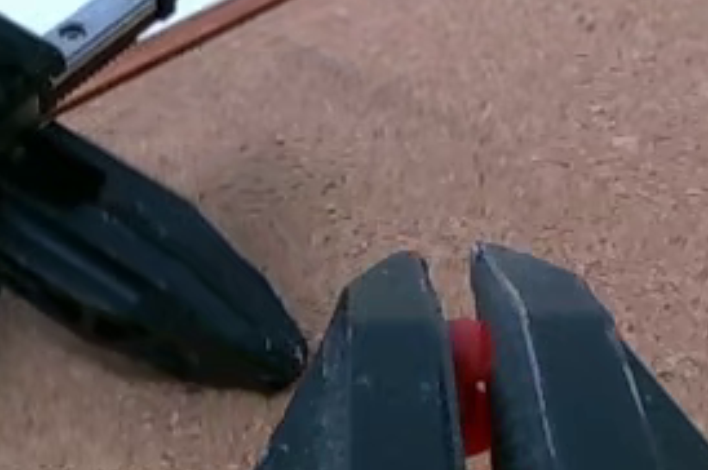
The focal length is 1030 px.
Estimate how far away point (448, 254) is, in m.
0.22
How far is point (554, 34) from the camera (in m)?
0.28
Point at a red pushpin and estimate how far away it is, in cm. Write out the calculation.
Location: (474, 355)
Endpoints: (468, 320), (483, 450)
Apparent size = sqrt((483 - 468)**2 + (450 - 320)**2) = 131 px
Real size ~ 1.1 cm
Depth = focal length * real size / apparent size = 1030 * 1.1 / 131 = 8.6 cm
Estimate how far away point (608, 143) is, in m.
0.24
